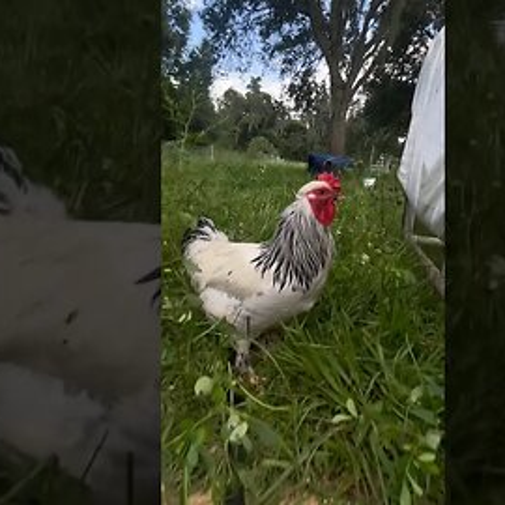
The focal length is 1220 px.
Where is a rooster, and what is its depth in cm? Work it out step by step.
Pixel: (266, 266)
Edge pixels: (208, 315), (339, 195)
Size in pixels = √((339 - 208)² + (315 - 195)²) = 178 px
Real size ≈ 52.0 cm
Distance = focal length × real size / size in pixels = 1220 × 52.0 / 178 = 356.4 cm
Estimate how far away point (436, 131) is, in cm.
351.2
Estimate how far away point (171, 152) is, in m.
3.457
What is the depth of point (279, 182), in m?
3.593
